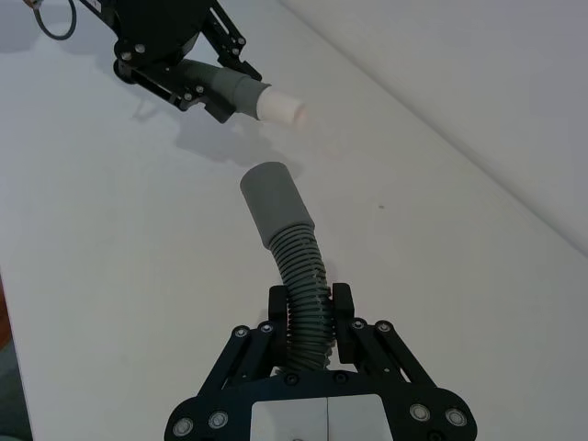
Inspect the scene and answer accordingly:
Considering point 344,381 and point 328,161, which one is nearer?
point 344,381

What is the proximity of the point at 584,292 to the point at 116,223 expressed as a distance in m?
0.43

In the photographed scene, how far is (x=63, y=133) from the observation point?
1.243 feet

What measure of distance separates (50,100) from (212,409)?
0.44m

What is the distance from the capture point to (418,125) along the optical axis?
43.8cm

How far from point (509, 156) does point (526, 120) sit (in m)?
0.04

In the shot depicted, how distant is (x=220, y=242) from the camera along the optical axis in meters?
0.32

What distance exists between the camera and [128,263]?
303 mm

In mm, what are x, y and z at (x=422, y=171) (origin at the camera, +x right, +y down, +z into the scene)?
(143, -55, 398)

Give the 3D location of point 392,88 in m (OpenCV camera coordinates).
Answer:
(0.140, -0.184, 0.500)

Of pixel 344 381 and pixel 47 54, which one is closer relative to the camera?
pixel 344 381

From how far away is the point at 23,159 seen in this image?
0.36 meters

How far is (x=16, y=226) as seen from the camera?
319 mm

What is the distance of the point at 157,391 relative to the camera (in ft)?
0.82

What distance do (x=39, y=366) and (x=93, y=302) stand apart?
54mm

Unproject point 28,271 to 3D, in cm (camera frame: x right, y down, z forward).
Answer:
(-21.8, 4.2, 29.7)

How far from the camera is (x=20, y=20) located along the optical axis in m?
0.49

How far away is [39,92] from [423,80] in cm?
46.1

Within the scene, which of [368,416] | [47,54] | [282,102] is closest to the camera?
[368,416]

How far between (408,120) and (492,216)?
153 mm

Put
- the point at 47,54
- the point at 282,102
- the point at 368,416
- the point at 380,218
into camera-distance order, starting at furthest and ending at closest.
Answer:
the point at 47,54, the point at 380,218, the point at 282,102, the point at 368,416

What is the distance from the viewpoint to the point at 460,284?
32.4 cm

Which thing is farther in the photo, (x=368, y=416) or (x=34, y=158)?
(x=34, y=158)
